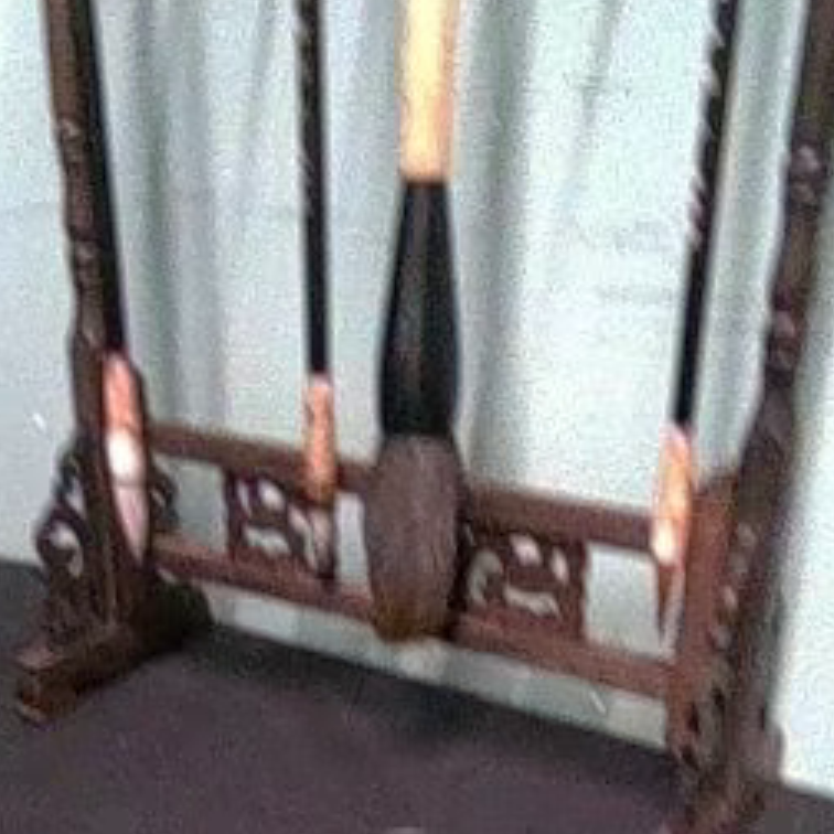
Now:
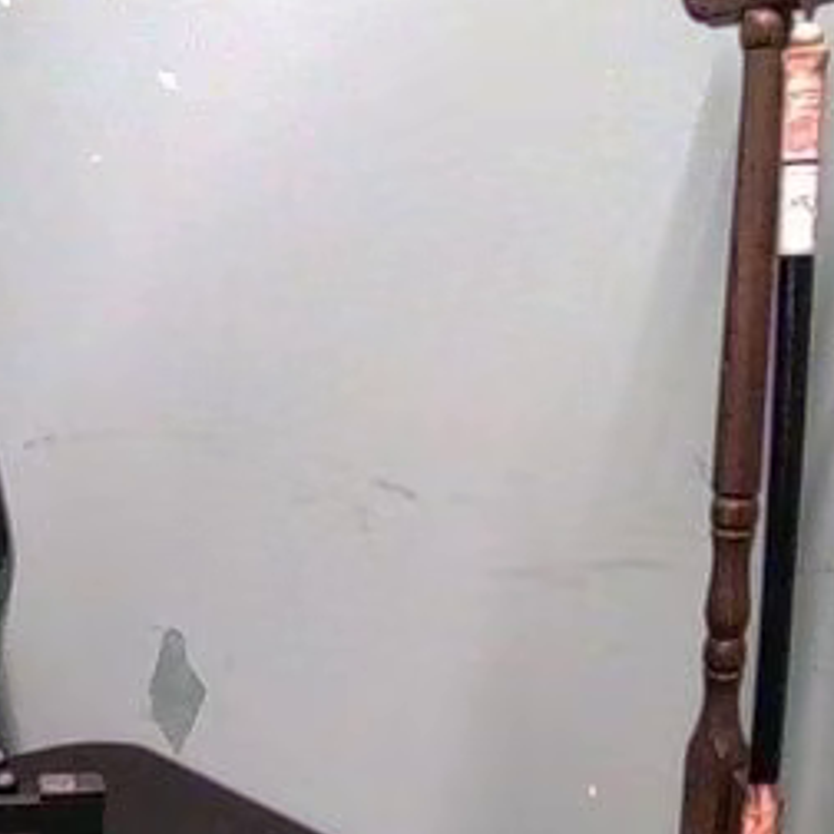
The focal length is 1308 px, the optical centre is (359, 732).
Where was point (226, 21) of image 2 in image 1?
out of view
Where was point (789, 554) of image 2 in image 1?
[109, 163]
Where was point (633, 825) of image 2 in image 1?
hidden
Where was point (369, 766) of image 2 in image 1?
out of view
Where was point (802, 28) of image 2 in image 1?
out of view
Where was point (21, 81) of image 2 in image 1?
out of view
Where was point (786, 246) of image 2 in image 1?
out of view
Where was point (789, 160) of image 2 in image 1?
out of view
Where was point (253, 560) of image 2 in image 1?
out of view
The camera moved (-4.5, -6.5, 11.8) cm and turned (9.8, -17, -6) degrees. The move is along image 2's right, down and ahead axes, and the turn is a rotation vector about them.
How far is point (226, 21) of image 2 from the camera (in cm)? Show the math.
Same point in image 1: out of view, so can't triangulate
Depth: about 59.2 cm
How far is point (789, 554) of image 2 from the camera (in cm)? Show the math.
Same point in image 1: (109, 163)
Lens distortion: small
With the camera's turn undone = (109, 163) rotated by (-9.8, 17, 6) degrees = (550, 415)
Shift in x = 550 - 789 = -239 px
Pixels from centre = 550 - 359 = 191 px
Depth = (focal length * move right - pixels from centre * move ahead) / shift = (1308 * (-4.5) - 191 * 11.8) / (-239) = (-5886 - 2253.8) / (-239) = -8139.8 / (-239) = 34.1 cm
